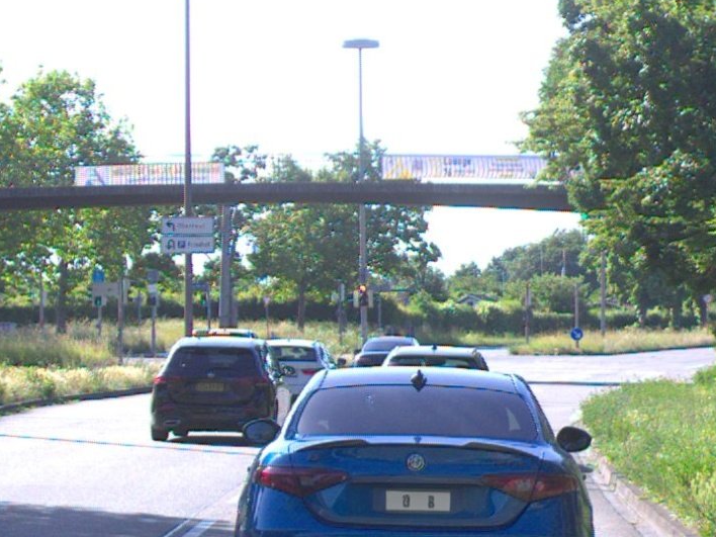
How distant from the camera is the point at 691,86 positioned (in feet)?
130

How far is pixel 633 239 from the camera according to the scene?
235 ft

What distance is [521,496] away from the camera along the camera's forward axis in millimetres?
16733

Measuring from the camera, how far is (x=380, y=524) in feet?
54.8

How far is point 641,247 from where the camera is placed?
72.0 metres

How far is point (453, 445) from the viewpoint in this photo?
16.9 m
